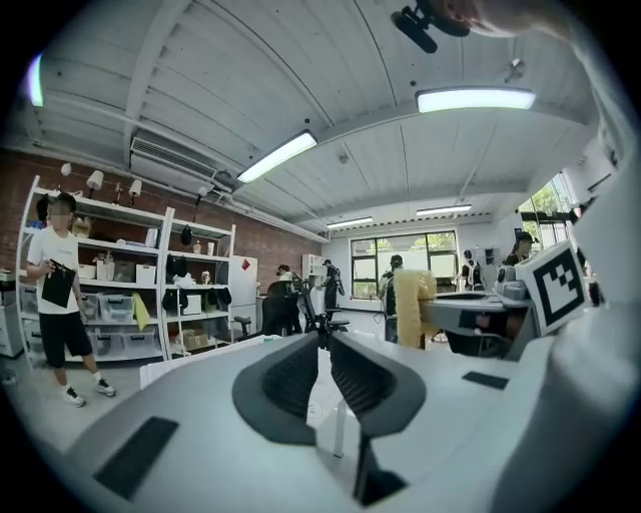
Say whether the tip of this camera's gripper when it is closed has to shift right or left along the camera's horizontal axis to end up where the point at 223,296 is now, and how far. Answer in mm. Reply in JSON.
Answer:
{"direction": "left", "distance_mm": 1412}

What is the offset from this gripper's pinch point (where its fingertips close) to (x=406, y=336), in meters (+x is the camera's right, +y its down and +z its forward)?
(0.091, 0.037, 0.037)

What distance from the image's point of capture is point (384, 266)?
14.835ft

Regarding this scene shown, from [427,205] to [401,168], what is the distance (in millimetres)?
1626

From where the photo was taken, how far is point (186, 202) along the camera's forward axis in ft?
6.523

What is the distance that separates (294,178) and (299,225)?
2.223m

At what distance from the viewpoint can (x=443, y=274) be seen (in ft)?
11.844

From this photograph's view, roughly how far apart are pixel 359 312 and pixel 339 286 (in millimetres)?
1314

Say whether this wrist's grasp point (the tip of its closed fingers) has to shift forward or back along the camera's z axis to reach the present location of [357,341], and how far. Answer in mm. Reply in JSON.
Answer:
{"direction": "back", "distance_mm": 21}

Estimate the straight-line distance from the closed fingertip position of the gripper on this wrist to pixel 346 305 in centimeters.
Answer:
516.2

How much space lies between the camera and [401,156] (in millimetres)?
1741

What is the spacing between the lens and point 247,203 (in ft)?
10.323

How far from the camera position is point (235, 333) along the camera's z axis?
160.2cm

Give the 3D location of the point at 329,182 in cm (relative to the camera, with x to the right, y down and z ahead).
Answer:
(16.7, -132.4, 250.4)

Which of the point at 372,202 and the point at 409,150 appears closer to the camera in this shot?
the point at 409,150

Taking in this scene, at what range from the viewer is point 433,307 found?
0.460ft

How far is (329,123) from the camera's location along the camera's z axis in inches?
52.61

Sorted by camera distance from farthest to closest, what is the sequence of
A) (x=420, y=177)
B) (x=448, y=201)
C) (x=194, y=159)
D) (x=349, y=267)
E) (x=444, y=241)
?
(x=349, y=267)
(x=444, y=241)
(x=448, y=201)
(x=420, y=177)
(x=194, y=159)

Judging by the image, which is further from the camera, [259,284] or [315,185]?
[259,284]

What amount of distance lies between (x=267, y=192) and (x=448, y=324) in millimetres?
3257

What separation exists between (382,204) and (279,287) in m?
2.524

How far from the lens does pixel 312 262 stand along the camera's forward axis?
15.058 feet

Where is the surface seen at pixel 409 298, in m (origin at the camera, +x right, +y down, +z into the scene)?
(0.096, 0.044, 0.146)

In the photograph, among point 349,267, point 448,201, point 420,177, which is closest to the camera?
point 420,177

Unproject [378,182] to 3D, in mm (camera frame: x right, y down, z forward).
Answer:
(1030, -1320, 2403)

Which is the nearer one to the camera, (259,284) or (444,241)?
(259,284)

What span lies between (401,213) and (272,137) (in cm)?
340.6
